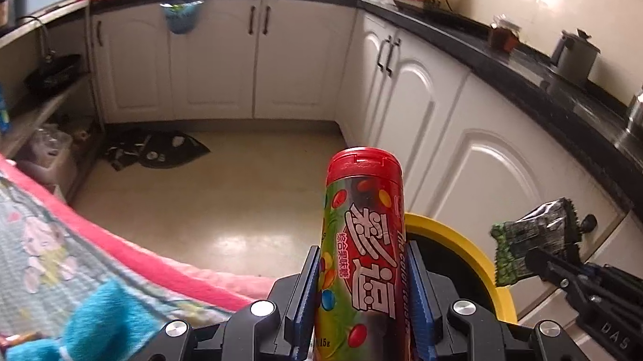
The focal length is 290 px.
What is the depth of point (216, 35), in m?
0.997
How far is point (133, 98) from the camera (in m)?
1.035
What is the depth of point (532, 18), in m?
0.857
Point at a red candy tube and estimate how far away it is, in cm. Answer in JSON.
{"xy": [360, 312], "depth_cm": 9.0}
